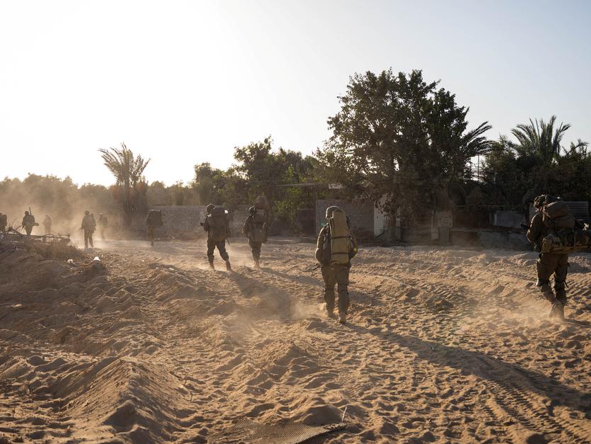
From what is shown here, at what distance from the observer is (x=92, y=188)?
5223 centimetres

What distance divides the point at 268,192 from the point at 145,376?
28.1 meters

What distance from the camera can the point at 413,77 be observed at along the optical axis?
22633mm

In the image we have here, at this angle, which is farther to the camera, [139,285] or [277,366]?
[139,285]

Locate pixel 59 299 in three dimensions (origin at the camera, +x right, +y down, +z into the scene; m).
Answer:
(-4.87, 1.59, 10.89)

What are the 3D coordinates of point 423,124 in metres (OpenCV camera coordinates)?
(5.28, -4.06, 21.96)

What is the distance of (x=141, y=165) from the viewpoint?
41.8 metres

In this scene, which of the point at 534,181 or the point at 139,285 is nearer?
the point at 139,285

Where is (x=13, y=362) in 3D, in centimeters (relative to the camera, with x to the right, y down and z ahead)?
(-332, 165, 623)

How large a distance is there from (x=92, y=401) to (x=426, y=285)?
7803 mm

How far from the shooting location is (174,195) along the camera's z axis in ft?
160

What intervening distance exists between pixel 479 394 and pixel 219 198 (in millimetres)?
30900

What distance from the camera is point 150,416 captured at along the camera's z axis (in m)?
4.31

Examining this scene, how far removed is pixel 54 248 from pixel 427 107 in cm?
1529

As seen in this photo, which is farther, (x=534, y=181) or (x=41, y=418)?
(x=534, y=181)

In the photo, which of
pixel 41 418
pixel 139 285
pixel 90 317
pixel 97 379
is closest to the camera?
pixel 41 418

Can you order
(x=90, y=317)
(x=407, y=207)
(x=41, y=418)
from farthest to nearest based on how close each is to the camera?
(x=407, y=207), (x=90, y=317), (x=41, y=418)

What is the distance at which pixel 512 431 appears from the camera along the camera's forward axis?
13.8ft

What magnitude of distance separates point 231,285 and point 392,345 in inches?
226

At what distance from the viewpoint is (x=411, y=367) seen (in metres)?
5.91

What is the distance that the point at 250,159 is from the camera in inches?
1315

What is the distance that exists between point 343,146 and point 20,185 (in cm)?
4273

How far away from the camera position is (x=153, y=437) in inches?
159
